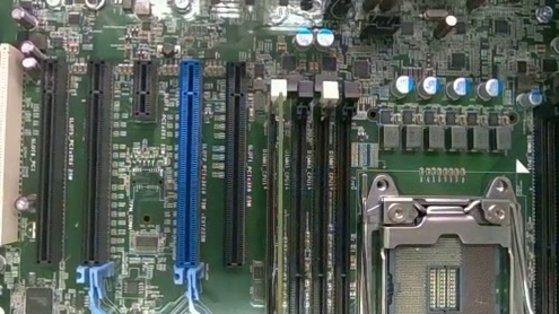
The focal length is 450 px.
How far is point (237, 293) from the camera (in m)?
0.200
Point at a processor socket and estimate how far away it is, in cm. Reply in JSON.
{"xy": [445, 282], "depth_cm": 20.1}
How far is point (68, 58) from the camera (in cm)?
20.3
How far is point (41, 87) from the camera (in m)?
0.195
